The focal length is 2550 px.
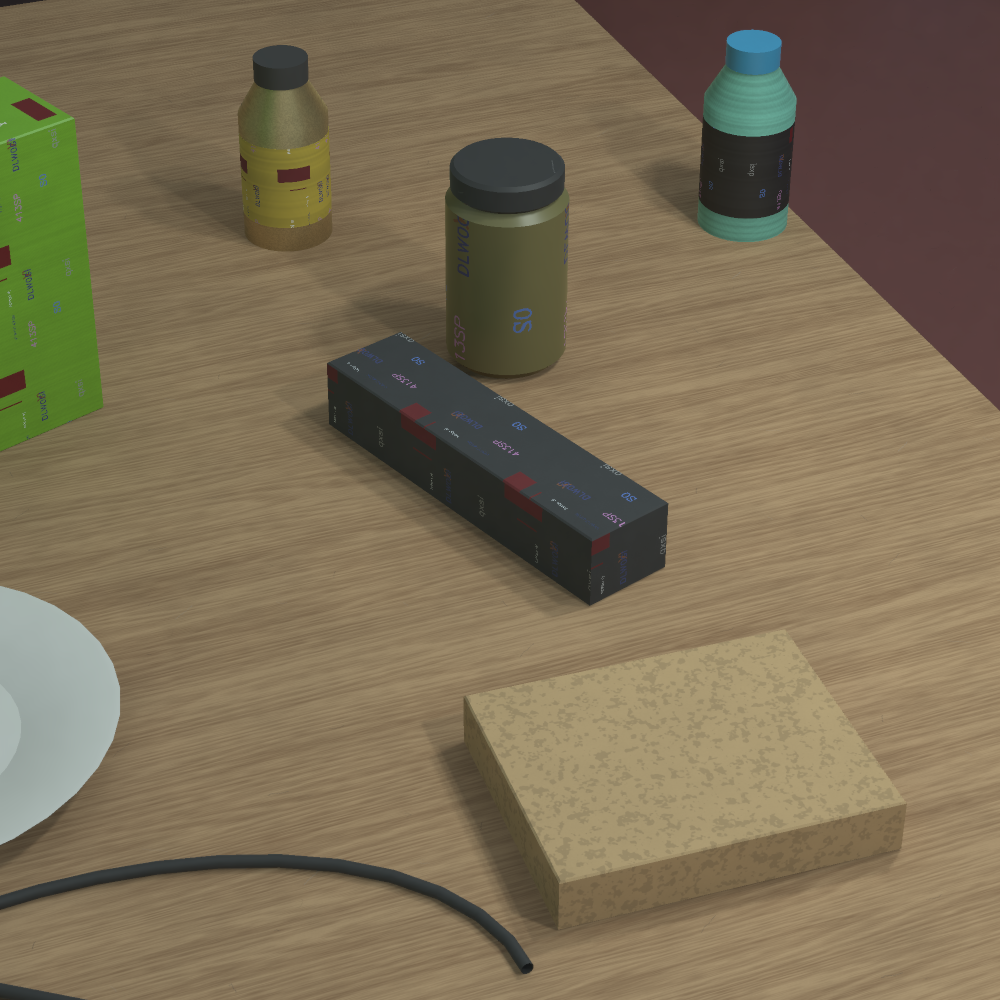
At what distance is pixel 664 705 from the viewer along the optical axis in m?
1.058

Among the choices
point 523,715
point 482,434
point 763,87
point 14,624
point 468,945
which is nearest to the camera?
point 468,945

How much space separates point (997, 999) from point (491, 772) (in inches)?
8.74

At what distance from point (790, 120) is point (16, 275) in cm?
44.7

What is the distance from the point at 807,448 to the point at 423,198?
32.7 centimetres

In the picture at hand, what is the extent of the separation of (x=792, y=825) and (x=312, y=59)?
0.790m

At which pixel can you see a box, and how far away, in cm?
(679,777), 102.1 cm

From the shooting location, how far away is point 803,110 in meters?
3.199

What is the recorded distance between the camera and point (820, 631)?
1.142 metres

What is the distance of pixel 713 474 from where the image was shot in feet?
4.084

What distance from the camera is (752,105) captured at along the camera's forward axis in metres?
1.392

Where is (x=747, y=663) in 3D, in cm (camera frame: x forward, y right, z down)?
(108.2, 10.5, 6.9)

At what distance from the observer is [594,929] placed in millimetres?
987

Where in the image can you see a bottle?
(284,154)

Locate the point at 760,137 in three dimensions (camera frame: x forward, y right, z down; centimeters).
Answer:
(139.9, 14.3, -19.9)

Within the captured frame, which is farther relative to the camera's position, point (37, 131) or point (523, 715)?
point (37, 131)

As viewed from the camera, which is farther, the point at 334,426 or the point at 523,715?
the point at 334,426

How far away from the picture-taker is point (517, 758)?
103.0 centimetres

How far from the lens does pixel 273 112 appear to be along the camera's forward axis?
54.40 inches
